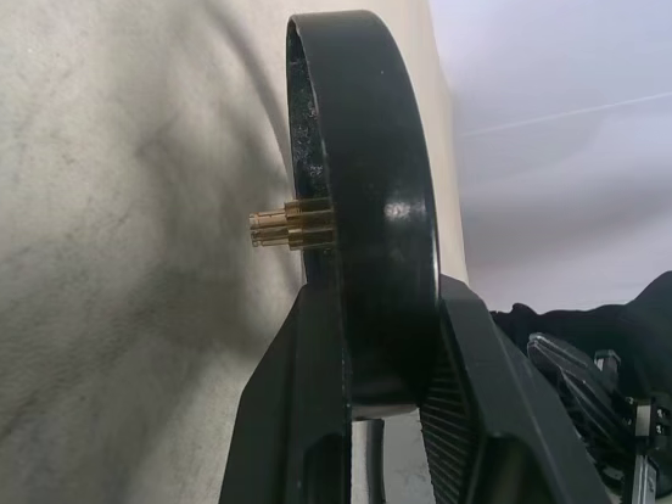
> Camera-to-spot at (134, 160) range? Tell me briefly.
It's 86 millimeters away.
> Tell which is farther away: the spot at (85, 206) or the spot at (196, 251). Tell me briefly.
It's the spot at (196, 251).
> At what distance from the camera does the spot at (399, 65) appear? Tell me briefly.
Around 79 millimeters.
